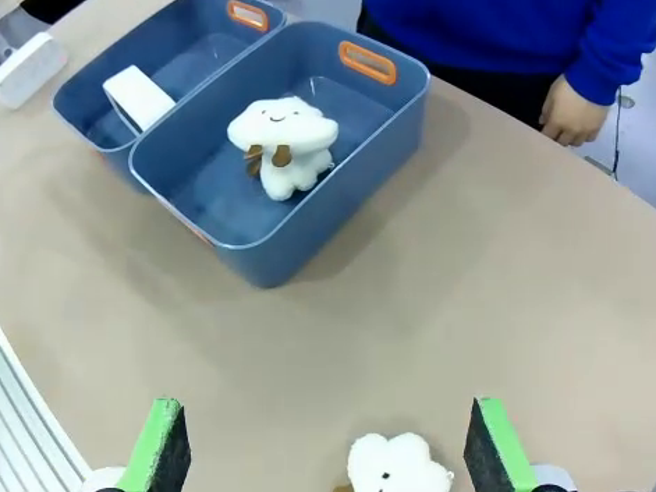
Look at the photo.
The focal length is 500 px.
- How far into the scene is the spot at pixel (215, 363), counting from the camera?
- Its depth is about 462 millimetres.
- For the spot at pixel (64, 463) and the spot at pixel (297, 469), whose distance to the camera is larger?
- It would be the spot at pixel (64, 463).
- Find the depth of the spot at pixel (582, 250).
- Roughly 469 millimetres from the viewpoint.
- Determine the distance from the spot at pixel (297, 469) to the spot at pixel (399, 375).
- The distance is about 121 millimetres.
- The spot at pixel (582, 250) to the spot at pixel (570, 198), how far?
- Roughly 63 millimetres.
